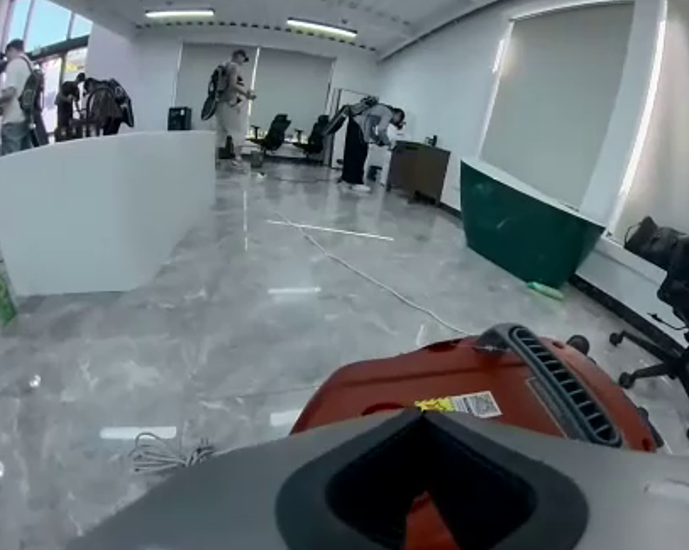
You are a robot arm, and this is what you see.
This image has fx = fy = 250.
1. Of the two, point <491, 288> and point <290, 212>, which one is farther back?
Point <290, 212> sits farther back.
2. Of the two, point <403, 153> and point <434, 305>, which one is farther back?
Point <403, 153> sits farther back.
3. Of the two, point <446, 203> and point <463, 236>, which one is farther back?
Point <446, 203> sits farther back.
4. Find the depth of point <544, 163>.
1.79 metres from the camera.
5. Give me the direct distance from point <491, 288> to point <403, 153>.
About 2.69 metres.
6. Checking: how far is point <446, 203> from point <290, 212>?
About 2.13 metres.
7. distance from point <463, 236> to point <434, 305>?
1.38 metres
